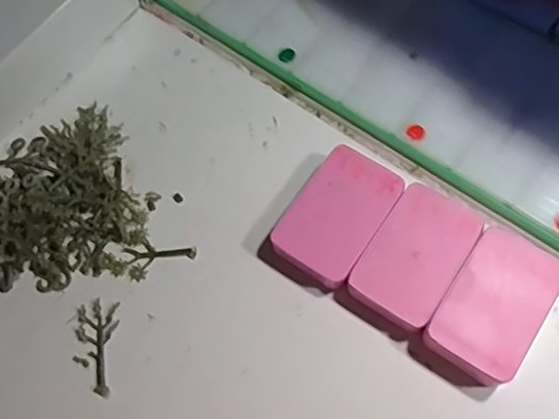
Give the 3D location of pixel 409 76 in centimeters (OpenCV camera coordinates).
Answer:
(7.9, -8.1, 35.0)

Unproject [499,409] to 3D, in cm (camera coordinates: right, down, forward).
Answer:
(10.9, 9.9, 28.3)

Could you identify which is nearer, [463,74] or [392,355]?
[392,355]

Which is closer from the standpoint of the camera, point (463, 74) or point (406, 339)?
point (406, 339)

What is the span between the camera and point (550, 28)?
369 millimetres

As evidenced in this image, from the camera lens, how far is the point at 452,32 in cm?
36.4

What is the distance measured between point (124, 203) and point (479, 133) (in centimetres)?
20.9

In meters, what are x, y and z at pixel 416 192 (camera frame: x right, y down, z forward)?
(0.074, -0.009, 0.312)

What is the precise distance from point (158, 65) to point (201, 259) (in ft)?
0.449

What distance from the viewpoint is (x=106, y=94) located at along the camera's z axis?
0.369 metres

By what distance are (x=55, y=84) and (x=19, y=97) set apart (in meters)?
0.024

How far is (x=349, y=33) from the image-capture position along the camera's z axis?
0.372m

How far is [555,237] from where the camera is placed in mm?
310

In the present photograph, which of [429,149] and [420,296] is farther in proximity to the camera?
[429,149]

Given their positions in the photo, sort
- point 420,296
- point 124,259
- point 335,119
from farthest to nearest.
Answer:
point 335,119 > point 124,259 > point 420,296

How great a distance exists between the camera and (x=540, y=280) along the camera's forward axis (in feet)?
0.943

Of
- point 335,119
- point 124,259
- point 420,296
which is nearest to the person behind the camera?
point 420,296

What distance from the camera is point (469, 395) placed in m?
0.287

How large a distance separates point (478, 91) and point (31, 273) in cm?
27.8

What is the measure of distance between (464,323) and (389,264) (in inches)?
1.82

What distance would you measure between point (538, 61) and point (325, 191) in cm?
16.0

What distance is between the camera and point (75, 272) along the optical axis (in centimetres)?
32.3

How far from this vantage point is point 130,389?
0.298 meters
